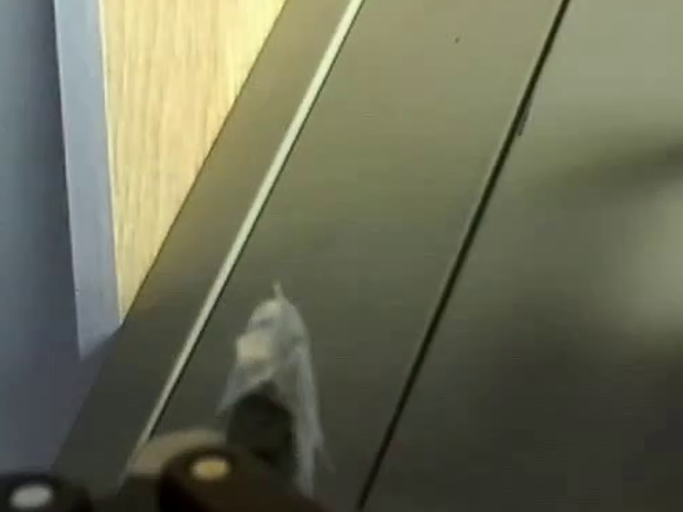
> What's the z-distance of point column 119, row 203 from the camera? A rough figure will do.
about 33 cm
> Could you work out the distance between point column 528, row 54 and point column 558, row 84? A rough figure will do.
about 2 cm
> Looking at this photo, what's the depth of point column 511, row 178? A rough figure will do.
about 25 cm
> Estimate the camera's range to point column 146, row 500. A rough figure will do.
about 12 cm
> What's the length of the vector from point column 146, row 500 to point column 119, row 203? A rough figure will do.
about 23 cm
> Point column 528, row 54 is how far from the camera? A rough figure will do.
about 27 cm
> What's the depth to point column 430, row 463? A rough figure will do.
about 22 cm
